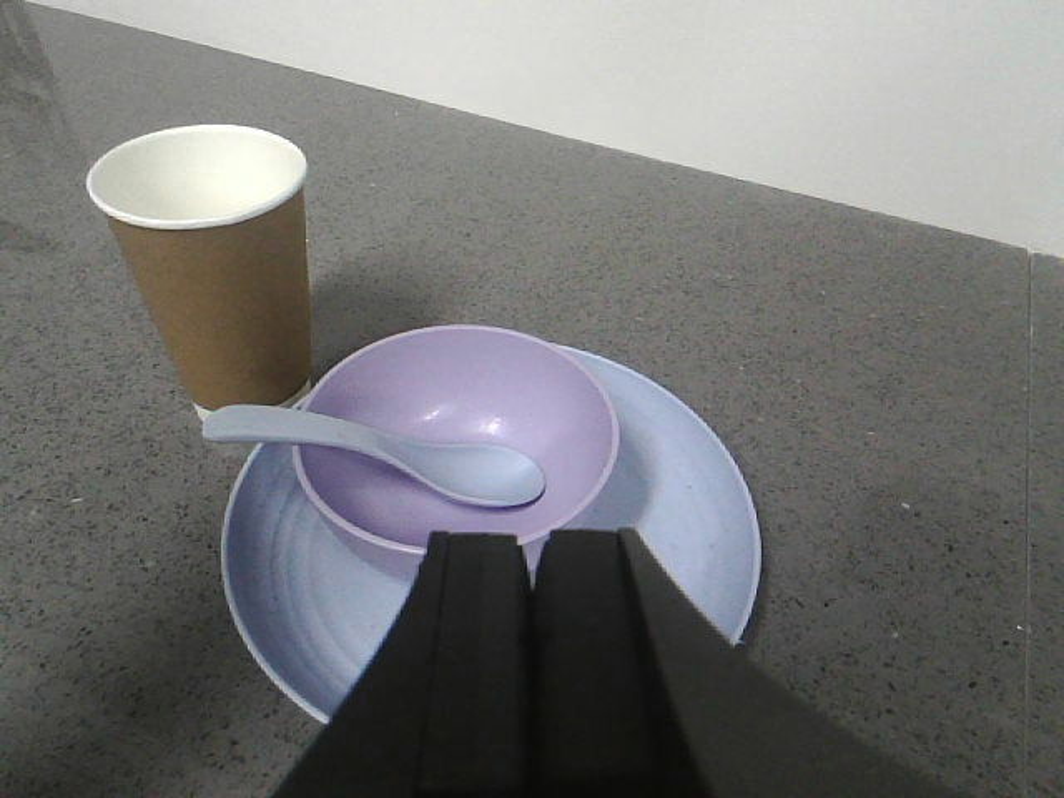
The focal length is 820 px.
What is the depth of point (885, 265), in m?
0.574
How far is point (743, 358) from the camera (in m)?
0.486
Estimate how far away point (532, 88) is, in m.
0.697
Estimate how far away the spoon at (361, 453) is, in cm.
36.4
